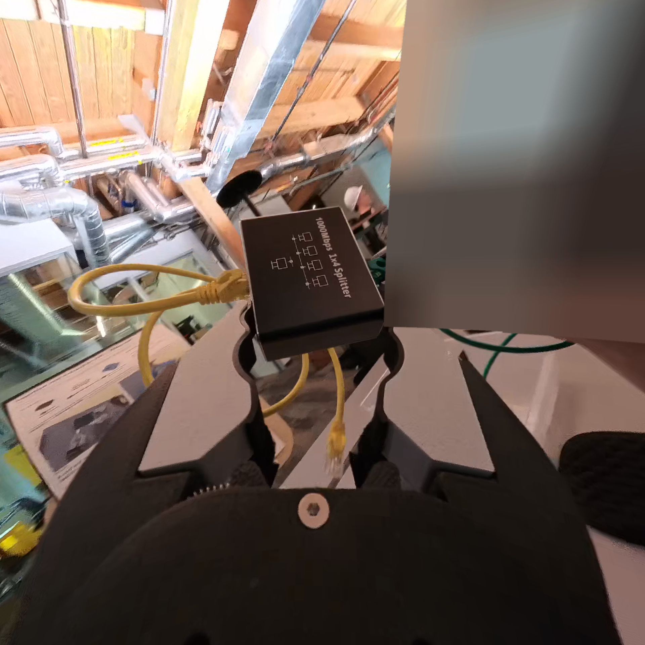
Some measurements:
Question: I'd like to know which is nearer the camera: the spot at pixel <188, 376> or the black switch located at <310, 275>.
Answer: The spot at pixel <188, 376> is the nearer one.

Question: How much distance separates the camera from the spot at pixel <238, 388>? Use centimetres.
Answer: Estimated at 8.1 centimetres.

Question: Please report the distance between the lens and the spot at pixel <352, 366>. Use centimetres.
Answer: Estimated at 282.1 centimetres.

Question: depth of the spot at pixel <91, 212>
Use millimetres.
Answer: Close to 2345 millimetres.

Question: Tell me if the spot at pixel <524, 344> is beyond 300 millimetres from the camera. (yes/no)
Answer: Yes.

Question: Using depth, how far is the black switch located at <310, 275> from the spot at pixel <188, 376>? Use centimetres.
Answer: My estimate is 7.5 centimetres.

